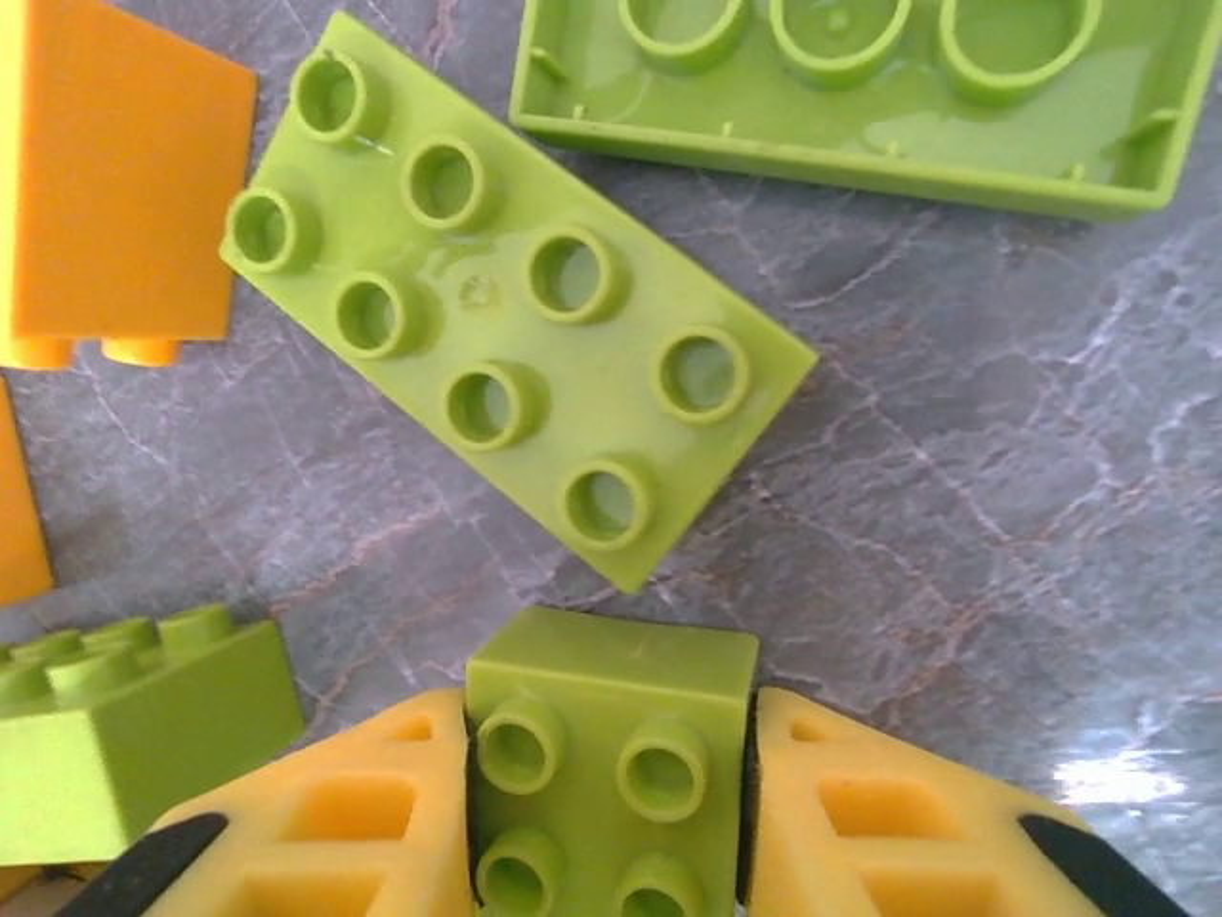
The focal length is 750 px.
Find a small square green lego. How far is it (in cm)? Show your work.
Location: (611, 688)
Edge pixels: (468, 762), (745, 762)
Size in the image = 745 - 468 = 277 px
Actual size ≈ 2.8 cm
Distance from the camera = focal length × actual size / size in the image = 750 × 2.8 / 277 = 7.6 cm
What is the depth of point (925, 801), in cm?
6.8
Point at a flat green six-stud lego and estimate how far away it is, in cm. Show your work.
Location: (512, 306)
Edge pixels: (271, 142), (726, 476)
Size in the image = √((726 - 271)² + (476 - 142)²) = 564 px
Actual size ≈ 6.3 cm
Distance from the camera = focal length × actual size / size in the image = 750 × 6.3 / 564 = 8.4 cm
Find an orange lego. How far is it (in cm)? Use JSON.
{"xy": [115, 191], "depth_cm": 8.9}
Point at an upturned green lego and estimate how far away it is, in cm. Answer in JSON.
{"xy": [860, 94], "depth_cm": 7.6}
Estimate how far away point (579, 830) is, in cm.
8.2
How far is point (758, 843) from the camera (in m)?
0.073
